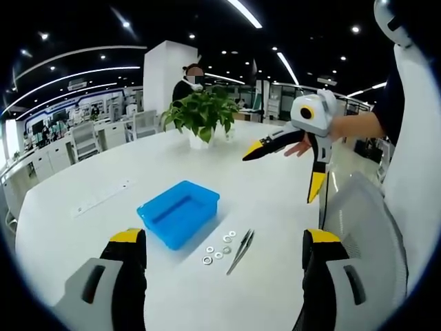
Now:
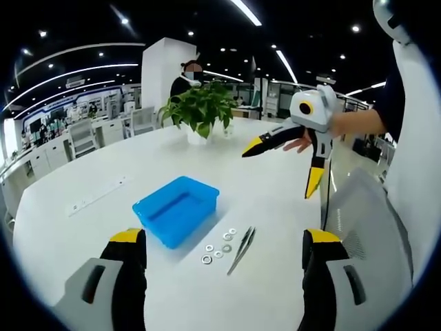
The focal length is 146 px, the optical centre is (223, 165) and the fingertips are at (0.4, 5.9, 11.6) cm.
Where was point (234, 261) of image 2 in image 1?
[234, 262]
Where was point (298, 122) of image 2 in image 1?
[299, 126]
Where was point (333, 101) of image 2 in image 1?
[333, 105]
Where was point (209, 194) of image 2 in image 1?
[210, 198]
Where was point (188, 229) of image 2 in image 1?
[190, 232]
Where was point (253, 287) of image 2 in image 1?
[251, 287]
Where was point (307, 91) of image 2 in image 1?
[308, 95]
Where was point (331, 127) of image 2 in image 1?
[331, 132]
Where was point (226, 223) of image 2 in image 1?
[226, 225]
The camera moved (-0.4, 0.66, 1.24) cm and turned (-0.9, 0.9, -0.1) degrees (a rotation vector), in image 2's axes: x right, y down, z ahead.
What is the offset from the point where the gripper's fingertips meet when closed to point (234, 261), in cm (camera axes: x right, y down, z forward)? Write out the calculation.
Match in image 1: (234, 262)
Lens distortion: too large to triangulate
Estimated depth ~ 21.8 cm
Right of the camera ~ 2.0 cm
Down from the camera ~ 17.0 cm
Offset = (right, down, depth) - fingertips = (2.0, 17.0, 21.8) - (0.4, 5.9, 11.6) = (1.6, 11.1, 10.2) cm
If I closed now, would that point be between the fingertips? no
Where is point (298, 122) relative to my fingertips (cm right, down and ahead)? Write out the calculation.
Match in image 1: (299, 126)
Lens distortion: too large to triangulate
Estimated depth ~ 24.1 cm
Right of the camera ~ 14.2 cm
Down from the camera ~ -8.2 cm
Offset = (right, down, depth) - fingertips = (14.2, -8.2, 24.1) - (0.4, 5.9, 11.6) = (13.8, -14.1, 12.5) cm
If I closed now, would that point be between the fingertips? no
